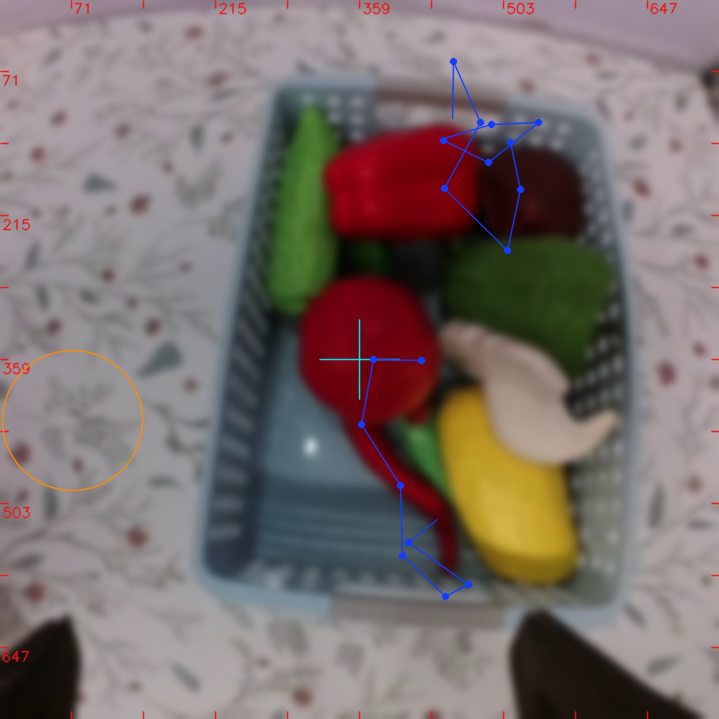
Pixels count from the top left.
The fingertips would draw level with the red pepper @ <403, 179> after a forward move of 21.3 cm.
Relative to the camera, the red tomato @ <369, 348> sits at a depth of 24.3 cm.
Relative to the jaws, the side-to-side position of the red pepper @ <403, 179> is 5.9 cm to the right.
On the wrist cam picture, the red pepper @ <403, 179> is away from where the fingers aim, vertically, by 6.8 cm up.
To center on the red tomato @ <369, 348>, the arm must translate right.
